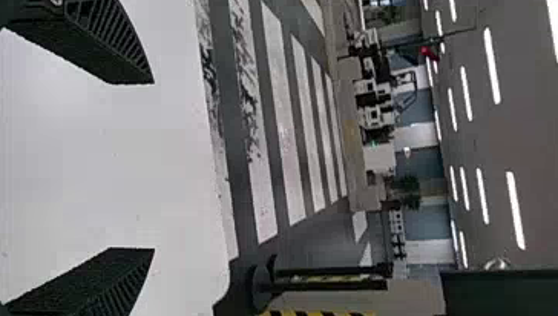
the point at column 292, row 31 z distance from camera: 4.25 metres
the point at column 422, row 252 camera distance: 13.73 metres
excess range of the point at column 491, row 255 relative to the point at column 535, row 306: 6.20 metres
